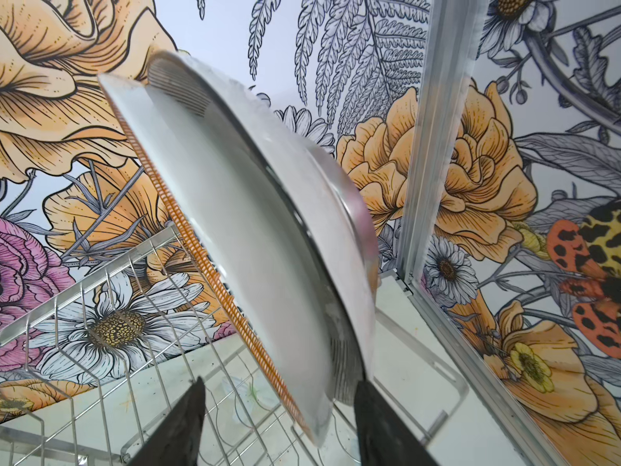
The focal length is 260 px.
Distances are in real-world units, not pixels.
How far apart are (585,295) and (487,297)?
5.24 inches

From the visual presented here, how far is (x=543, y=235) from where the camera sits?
12.72 inches

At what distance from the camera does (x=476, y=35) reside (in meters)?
0.317

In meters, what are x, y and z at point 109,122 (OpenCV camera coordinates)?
(-0.214, -0.110, 0.259)

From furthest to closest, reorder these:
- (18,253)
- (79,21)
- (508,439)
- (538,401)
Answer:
(538,401) > (508,439) > (18,253) > (79,21)

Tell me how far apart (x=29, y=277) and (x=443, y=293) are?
67.9 centimetres

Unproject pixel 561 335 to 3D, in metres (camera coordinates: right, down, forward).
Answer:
(0.293, 0.114, 0.341)

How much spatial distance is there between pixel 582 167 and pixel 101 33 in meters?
0.449

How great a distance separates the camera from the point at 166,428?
6.2 cm

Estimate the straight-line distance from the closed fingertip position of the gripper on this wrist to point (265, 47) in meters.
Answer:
0.304

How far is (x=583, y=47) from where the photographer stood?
0.247 metres

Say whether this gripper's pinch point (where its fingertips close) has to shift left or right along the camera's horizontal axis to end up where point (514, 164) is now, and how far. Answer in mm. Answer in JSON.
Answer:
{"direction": "right", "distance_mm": 239}

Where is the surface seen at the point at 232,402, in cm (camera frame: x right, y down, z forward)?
(-13.9, 28.0, 43.4)

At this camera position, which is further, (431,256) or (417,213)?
(431,256)

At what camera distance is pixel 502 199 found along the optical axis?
13.98 inches

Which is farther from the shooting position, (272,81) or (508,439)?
(508,439)

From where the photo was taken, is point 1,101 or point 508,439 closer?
point 1,101

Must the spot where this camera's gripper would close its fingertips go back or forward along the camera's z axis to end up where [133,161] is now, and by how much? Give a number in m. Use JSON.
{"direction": "forward", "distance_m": 0.195}

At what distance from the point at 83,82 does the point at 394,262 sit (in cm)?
57.8

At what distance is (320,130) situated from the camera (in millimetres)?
354

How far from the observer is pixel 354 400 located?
0.088 meters

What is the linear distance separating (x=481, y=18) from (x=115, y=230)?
0.483 m

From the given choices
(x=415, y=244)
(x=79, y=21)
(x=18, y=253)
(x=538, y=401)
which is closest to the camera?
(x=79, y=21)

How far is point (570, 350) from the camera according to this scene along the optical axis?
335 mm

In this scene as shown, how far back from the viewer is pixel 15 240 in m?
0.280

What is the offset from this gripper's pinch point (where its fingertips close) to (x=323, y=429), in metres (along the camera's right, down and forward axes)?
(0.017, 0.012, 0.002)

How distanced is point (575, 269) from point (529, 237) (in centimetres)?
4.9
